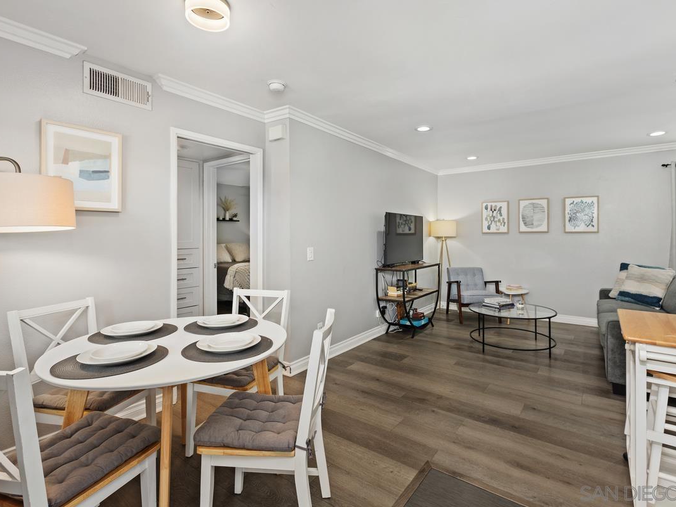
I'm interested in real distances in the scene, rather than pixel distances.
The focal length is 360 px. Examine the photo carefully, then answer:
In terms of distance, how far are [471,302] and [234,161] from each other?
3.64m

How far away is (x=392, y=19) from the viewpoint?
76.3 inches

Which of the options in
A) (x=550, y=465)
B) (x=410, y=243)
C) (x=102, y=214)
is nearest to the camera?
(x=550, y=465)

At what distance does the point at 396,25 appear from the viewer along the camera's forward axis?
199 centimetres

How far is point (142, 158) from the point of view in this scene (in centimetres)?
259

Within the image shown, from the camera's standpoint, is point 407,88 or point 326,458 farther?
point 407,88

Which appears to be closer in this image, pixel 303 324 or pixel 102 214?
pixel 102 214

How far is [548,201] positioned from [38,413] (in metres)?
5.87

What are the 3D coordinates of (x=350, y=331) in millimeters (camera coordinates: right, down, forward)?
(155, 909, 4134)

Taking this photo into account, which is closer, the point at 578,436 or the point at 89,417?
the point at 89,417

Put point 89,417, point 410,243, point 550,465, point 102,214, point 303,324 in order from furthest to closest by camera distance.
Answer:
point 410,243 → point 303,324 → point 102,214 → point 550,465 → point 89,417

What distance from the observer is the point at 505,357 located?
145 inches

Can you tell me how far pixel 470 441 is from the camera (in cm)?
223

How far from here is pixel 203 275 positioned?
15.8ft

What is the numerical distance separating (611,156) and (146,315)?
18.8 feet

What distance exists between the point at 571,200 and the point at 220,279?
524 cm

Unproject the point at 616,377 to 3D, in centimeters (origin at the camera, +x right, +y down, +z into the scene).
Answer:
(224, 100, 277)

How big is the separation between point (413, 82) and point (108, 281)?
8.55 feet

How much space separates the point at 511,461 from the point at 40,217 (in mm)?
2764

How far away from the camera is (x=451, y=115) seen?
343 cm

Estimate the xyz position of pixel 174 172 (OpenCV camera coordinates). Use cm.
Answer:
(-124, -62, 276)

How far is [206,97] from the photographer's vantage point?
2.94m

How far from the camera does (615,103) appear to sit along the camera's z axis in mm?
3041
